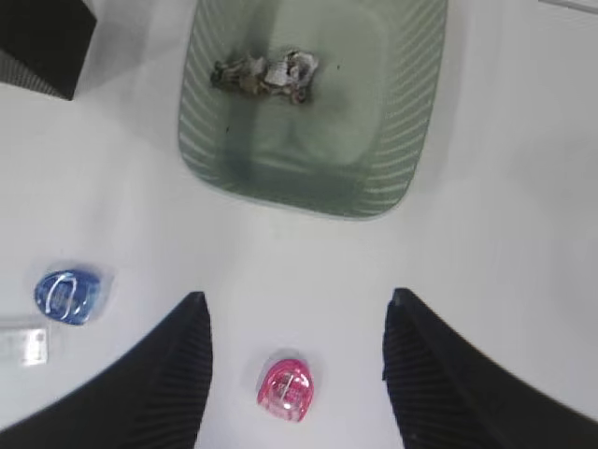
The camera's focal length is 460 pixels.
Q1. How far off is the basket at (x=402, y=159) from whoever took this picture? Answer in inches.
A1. Looks like 12.1 in.

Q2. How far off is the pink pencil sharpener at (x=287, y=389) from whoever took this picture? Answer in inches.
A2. Looks like 13.2 in.

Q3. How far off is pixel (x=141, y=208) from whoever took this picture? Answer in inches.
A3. Looks like 14.0 in.

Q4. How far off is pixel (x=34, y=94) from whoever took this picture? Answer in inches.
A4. Looks like 14.1 in.

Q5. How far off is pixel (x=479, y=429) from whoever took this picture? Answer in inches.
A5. Looks like 2.5 in.

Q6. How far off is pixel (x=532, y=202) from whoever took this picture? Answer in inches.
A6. Looks like 14.9 in.

